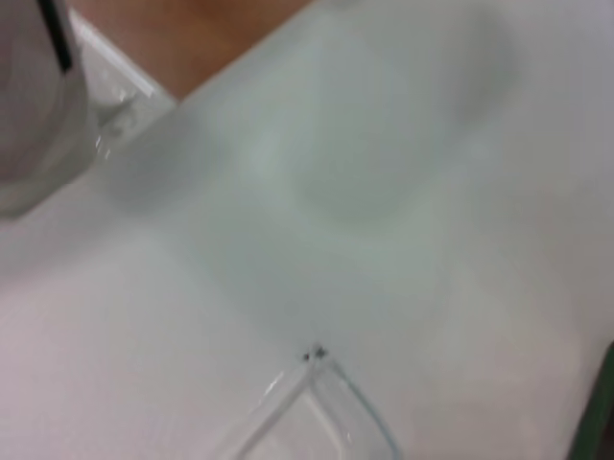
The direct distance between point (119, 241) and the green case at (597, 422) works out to 0.247 m.
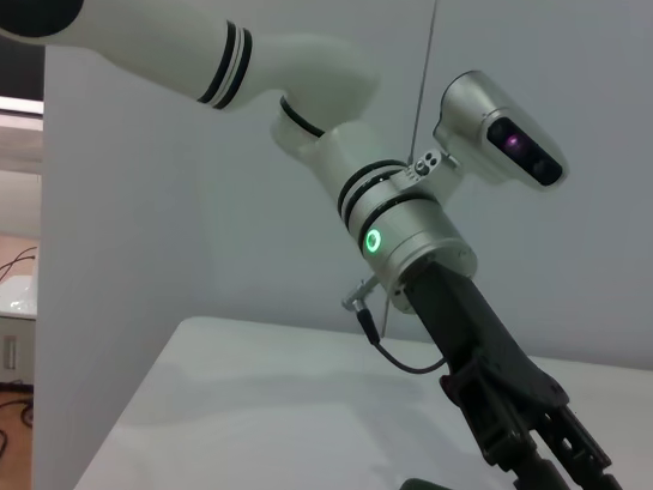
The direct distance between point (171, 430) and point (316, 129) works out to 0.241 m.
